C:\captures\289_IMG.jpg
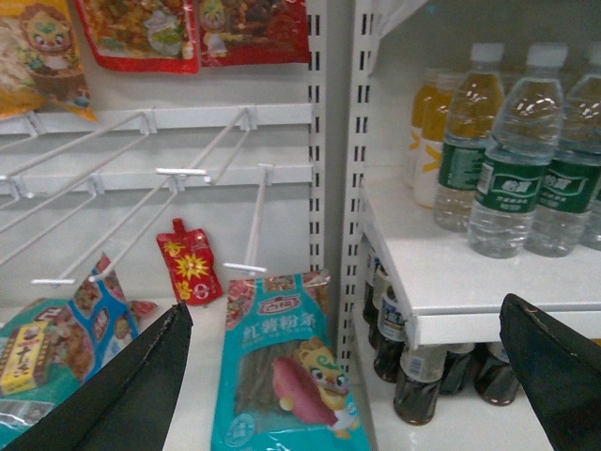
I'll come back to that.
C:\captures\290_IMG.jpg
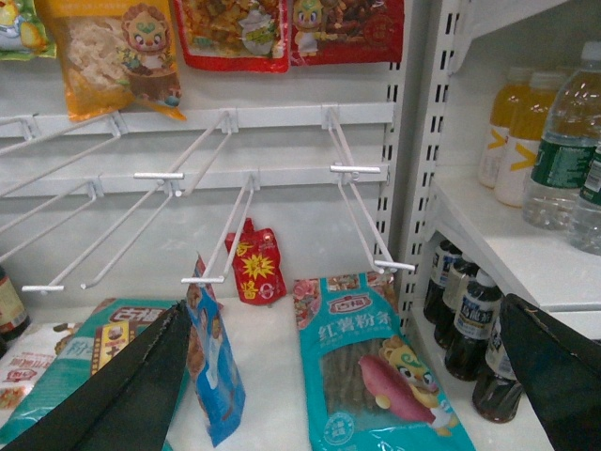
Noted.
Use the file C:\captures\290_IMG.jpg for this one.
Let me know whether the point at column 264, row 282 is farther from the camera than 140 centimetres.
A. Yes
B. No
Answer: B. No
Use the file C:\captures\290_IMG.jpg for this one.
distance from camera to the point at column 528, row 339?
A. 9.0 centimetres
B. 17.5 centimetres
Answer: A. 9.0 centimetres
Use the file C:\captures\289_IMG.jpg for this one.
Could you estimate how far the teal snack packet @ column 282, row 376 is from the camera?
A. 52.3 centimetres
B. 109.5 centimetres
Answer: A. 52.3 centimetres
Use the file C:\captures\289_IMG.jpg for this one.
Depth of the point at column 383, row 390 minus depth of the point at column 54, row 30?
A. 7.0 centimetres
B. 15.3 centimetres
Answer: B. 15.3 centimetres
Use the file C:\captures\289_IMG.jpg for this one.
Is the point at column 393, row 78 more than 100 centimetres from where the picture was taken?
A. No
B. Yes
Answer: A. No
